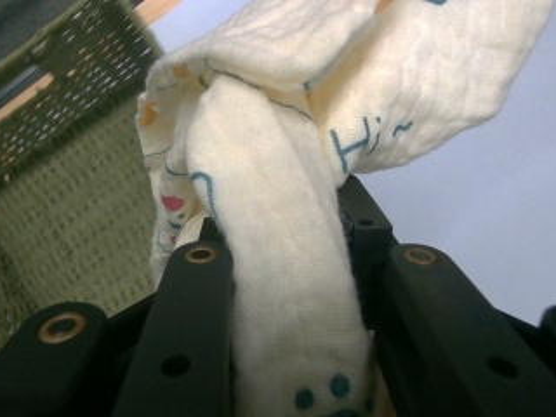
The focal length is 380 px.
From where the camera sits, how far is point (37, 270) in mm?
377

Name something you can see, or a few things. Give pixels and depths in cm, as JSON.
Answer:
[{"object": "cloth", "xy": [287, 261], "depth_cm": 7.7}]

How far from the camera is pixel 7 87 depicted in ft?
0.978

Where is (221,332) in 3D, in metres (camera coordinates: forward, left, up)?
(0.058, 0.009, -0.019)

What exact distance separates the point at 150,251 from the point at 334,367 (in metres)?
0.326

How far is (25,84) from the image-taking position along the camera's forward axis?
13.68 inches

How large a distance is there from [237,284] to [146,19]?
418mm

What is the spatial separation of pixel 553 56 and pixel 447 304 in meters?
0.415

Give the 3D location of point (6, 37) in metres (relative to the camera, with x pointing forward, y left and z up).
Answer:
(1.081, 0.808, 0.508)

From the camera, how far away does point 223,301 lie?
0.064 meters

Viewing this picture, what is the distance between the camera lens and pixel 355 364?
0.245 feet

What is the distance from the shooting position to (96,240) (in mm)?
374

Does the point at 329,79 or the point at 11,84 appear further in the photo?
the point at 11,84

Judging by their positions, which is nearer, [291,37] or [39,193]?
[291,37]

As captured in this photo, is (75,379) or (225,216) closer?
(75,379)

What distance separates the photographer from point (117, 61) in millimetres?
355

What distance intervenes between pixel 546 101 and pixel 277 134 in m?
0.384

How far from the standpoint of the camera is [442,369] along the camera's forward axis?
0.181 feet
